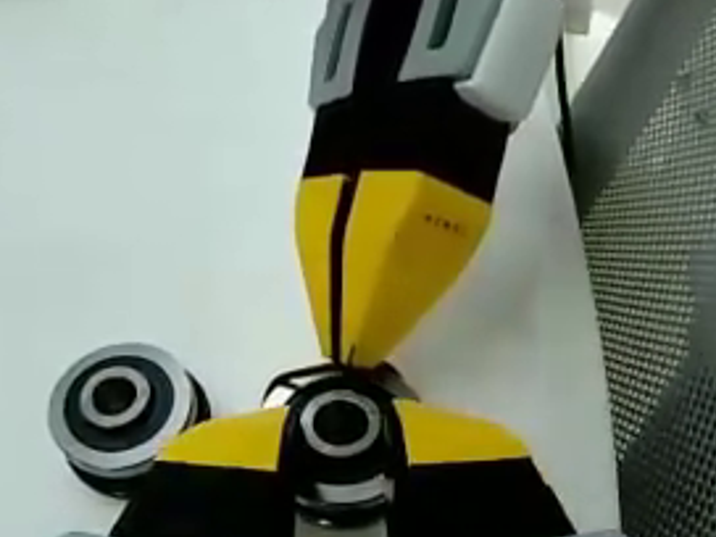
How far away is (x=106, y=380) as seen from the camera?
0.140m

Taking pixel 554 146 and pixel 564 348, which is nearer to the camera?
pixel 564 348

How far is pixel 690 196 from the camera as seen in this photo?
0.625 feet

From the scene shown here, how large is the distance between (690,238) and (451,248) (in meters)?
0.123

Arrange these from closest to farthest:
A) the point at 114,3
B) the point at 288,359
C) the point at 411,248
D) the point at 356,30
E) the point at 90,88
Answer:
the point at 411,248, the point at 356,30, the point at 288,359, the point at 90,88, the point at 114,3

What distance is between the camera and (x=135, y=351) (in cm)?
15.0

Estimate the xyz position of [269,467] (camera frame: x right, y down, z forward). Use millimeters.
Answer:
(-15, 36, 95)

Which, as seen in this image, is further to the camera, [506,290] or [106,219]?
[106,219]

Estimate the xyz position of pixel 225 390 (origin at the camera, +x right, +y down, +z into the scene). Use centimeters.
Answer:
(-3.9, 3.8, 16.3)

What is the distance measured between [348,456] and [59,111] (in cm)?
28.9

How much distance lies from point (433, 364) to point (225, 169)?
13.8 cm

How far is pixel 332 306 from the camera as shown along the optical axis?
0.134m

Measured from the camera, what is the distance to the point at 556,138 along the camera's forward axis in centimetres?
26.2

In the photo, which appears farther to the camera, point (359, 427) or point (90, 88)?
point (90, 88)

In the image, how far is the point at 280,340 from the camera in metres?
0.177

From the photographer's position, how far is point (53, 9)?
489mm

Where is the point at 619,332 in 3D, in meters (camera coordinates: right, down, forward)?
(0.102, 0.029, 0.204)

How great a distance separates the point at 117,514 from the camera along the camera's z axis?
13.1 centimetres

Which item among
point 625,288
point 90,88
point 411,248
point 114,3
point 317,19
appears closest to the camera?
point 411,248

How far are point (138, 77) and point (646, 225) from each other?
1.024 feet

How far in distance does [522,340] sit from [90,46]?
396 millimetres

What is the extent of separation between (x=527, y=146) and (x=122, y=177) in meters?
0.195

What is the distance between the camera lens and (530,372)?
0.164m
